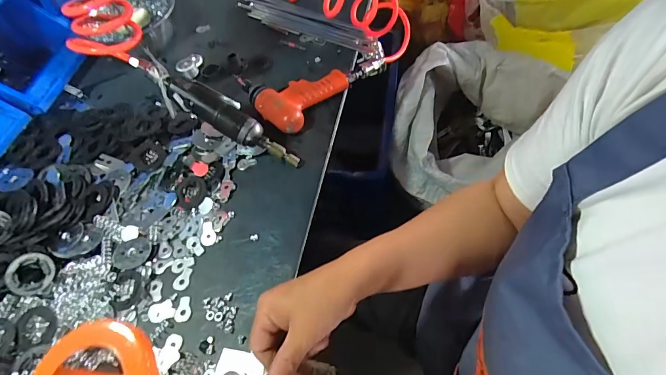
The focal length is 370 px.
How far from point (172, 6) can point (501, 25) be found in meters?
0.665

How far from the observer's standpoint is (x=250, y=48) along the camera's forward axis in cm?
69.7

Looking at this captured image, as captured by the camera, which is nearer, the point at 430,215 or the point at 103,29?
the point at 430,215

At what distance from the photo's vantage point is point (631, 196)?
7.84 inches

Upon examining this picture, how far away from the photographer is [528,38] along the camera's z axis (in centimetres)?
71.9

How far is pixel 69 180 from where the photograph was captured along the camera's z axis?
0.535 m

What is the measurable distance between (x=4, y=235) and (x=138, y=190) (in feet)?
0.527

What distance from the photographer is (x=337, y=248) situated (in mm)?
594

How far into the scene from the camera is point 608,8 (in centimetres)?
75.8

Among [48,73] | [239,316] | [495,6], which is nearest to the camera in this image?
[239,316]

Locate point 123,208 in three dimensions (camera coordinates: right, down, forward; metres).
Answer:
(-0.297, 0.030, 0.525)

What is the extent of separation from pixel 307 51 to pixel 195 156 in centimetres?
28.7

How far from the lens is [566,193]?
23.9 cm

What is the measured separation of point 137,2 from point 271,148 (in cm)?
50.8

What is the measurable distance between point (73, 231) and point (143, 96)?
288 millimetres

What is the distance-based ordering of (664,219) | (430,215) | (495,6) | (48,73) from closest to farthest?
(664,219), (430,215), (48,73), (495,6)

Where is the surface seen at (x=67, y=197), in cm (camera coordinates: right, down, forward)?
(-37.3, 1.4, 52.1)

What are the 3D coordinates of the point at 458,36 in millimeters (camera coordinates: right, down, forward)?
(352, -424, 1040)

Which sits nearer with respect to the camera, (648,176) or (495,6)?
(648,176)

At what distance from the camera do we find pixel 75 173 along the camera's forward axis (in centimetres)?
54.4

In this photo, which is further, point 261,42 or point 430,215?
point 261,42

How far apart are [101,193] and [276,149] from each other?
252 millimetres

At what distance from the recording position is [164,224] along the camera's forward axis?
19.79 inches
